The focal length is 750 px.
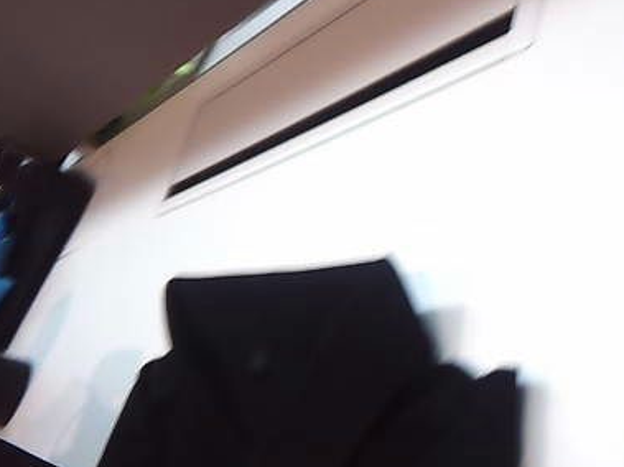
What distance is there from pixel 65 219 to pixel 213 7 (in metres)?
0.345

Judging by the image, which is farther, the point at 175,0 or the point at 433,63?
the point at 175,0

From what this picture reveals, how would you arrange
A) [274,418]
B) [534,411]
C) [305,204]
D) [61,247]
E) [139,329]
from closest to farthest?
[534,411] < [274,418] < [305,204] < [139,329] < [61,247]

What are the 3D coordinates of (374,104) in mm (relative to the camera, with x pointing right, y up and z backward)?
(35, 71, -416)

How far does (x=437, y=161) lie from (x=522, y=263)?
0.090 meters

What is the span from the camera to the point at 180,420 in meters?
0.410

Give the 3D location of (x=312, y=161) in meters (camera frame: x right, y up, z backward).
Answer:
(0.000, 0.042, -0.448)

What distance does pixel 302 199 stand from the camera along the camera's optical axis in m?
0.436

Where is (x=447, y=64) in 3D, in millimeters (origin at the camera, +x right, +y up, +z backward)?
(68, 85, -375)

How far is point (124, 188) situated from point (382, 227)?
456 mm

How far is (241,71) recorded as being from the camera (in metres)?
0.629

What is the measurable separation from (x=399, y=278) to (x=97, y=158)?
0.671 metres

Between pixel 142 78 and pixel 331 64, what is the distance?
1.031ft

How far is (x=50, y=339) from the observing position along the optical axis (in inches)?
28.43

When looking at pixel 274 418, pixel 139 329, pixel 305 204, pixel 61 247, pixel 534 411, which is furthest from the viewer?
pixel 61 247

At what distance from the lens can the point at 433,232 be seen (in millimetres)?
319

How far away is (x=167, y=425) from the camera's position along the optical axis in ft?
1.396

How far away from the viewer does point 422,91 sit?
1.252ft

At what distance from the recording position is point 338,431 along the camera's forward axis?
285 millimetres

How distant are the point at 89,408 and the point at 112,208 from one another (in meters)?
0.247

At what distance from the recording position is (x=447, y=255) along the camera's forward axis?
0.996 ft

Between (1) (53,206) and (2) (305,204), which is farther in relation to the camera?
(1) (53,206)

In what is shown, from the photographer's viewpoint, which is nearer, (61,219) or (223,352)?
(223,352)
